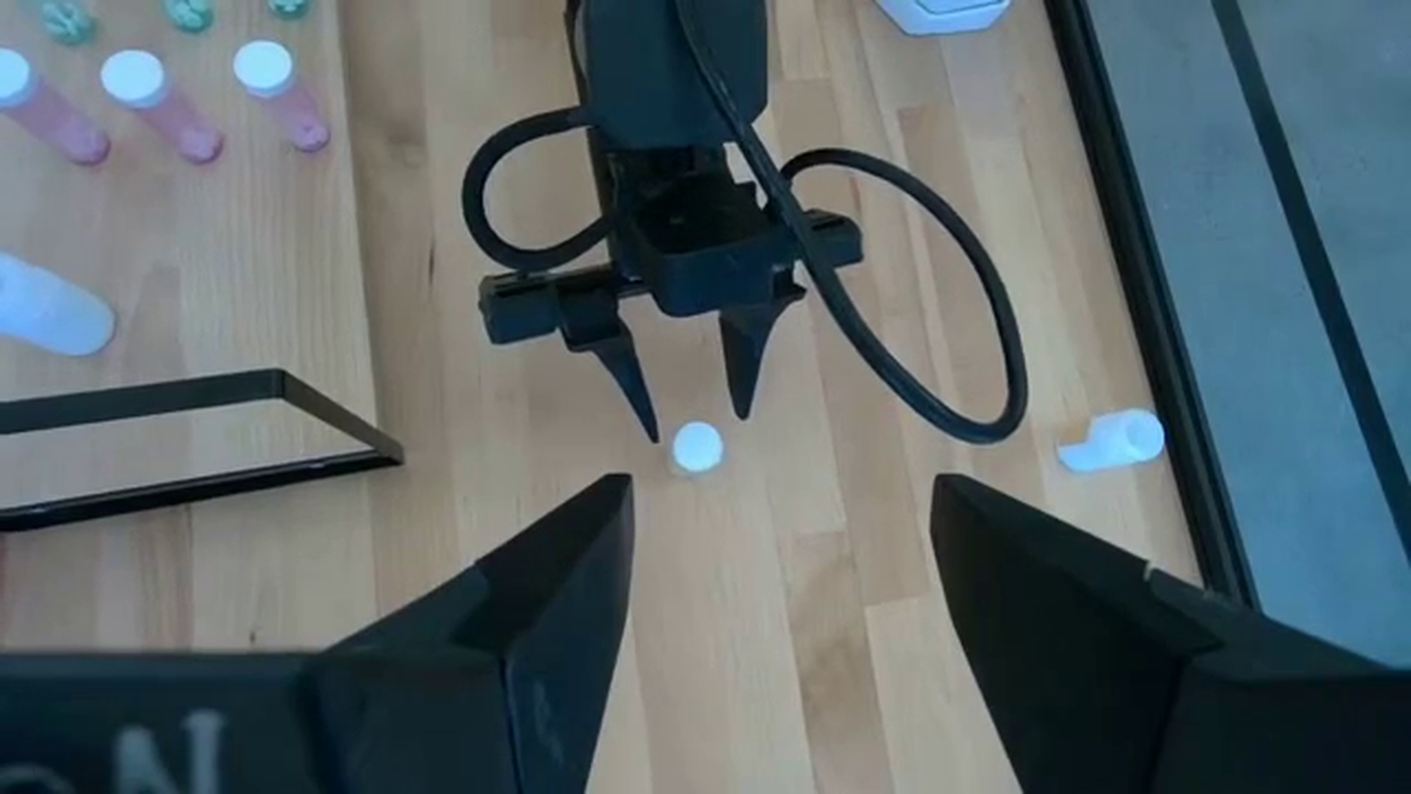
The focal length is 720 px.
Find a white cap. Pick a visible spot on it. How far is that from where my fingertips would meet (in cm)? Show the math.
Where the fingertips would meet: pixel (772, 514), depth ≈ 10.9 cm
White cap: pixel (135, 73), depth ≈ 33.4 cm
Ahead = object depth - fingertip depth = 33.4 - 10.9 = 22.5 cm
Right of the fingertips ≈ -28.0 cm
Down from the fingertips ≈ -17.0 cm
Distance = √(ahead² + right² + down²) = √(22.5² + (-28.0)² + (-17.0)²) = 39.7 cm
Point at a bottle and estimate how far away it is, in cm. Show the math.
Position in the image: (267, 76)
Edges: (248, 45), (323, 145)
Size in the image = √((323 - 248)² + (145 - 45)²) = 125 px
Physical size ≈ 6.1 cm
Distance = focal length × physical size / size in the image = 720 × 6.1 / 125 = 35.1 cm
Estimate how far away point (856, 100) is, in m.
0.522
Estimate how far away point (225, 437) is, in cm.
36.2
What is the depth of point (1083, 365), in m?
0.502
